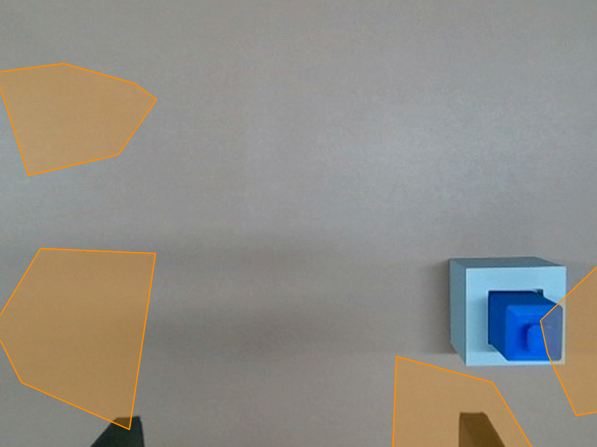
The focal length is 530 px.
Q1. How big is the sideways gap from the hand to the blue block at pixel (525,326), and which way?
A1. Right by 6.2 inches.

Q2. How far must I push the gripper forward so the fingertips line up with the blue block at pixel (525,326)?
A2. Approx. 10.4 inches.

